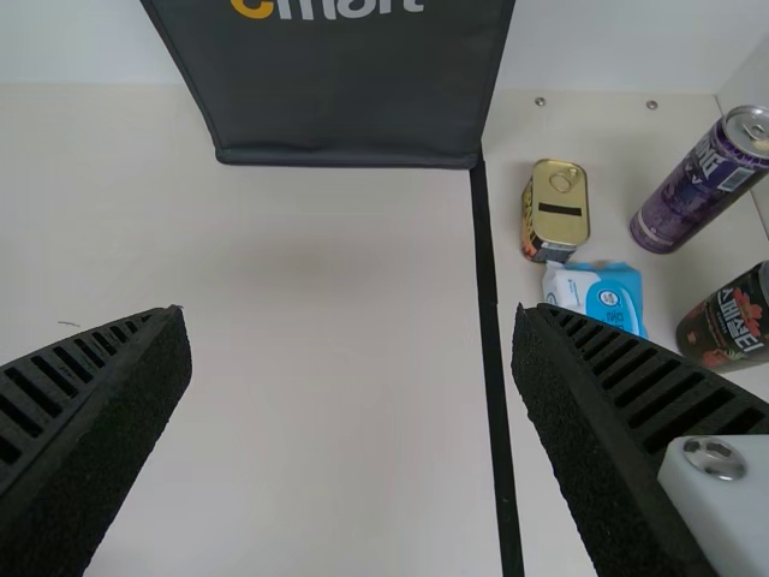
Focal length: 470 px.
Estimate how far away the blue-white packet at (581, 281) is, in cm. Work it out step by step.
Physical size ≈ 9.0 cm
Endpoints: (546, 268), (642, 303)
Size in pixels = √((642 - 546)² + (303 - 268)²) = 102 px
Distance from the camera = focal length × physical size / size in pixels = 470 × 9.0 / 102 = 41.5 cm
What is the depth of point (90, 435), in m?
0.073
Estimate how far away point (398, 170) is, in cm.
54.4
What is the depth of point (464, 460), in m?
0.412
